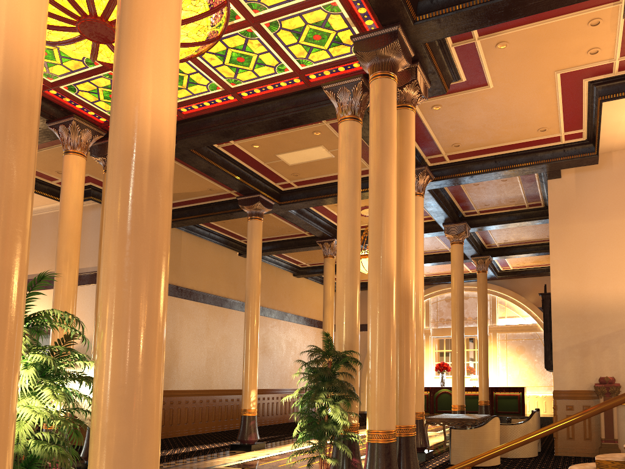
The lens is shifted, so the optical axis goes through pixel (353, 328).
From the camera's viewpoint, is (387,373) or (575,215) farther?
(575,215)

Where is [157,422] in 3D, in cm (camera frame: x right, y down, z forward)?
(-104, 50, 283)

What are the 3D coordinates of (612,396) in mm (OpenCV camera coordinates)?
(5035, 1299, 10310)

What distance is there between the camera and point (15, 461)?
297 cm

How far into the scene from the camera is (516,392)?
63.3 feet

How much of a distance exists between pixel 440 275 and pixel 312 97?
49.8ft

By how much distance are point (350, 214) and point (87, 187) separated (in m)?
8.22

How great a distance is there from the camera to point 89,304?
13.4 metres

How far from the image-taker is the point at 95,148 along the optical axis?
31.8 feet

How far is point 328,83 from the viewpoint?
7.82m

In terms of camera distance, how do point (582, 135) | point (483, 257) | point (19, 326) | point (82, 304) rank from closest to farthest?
point (19, 326)
point (582, 135)
point (82, 304)
point (483, 257)

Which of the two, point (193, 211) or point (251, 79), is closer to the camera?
point (251, 79)

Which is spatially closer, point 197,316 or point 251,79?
point 251,79

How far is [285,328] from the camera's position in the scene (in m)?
21.0

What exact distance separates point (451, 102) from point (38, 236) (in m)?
11.7

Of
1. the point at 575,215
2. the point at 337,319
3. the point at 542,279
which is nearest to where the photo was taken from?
the point at 337,319

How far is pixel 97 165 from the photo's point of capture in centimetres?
1148

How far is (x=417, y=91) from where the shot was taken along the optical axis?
24.6ft

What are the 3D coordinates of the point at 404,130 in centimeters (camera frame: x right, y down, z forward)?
(67, -278, 745)

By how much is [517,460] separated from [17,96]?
10000 millimetres

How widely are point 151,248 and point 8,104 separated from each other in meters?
0.90

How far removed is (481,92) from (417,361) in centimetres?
496

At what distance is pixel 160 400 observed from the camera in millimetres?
2865
